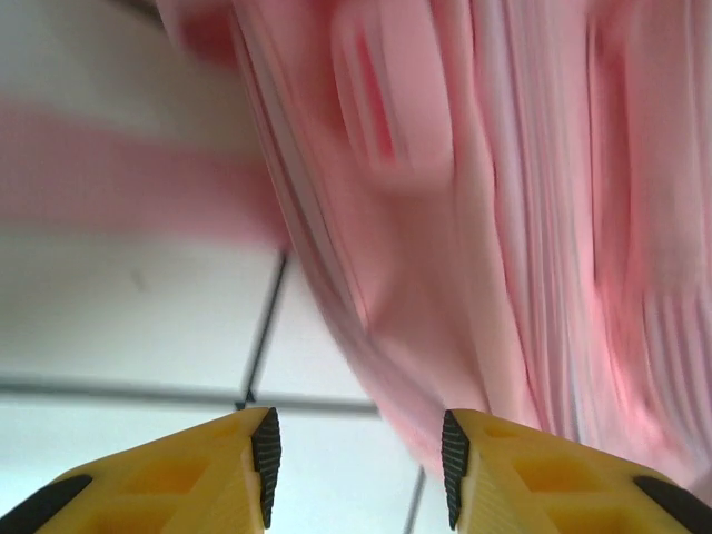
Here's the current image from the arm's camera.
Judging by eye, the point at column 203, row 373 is 13.2 centimeters from the camera.
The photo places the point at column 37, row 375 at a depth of 10.6 centimeters.
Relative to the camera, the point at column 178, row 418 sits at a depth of 12.9 centimeters.
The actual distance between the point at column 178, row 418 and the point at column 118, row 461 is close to 6.4 centimeters.
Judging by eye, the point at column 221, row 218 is 13.0 centimeters from the camera.
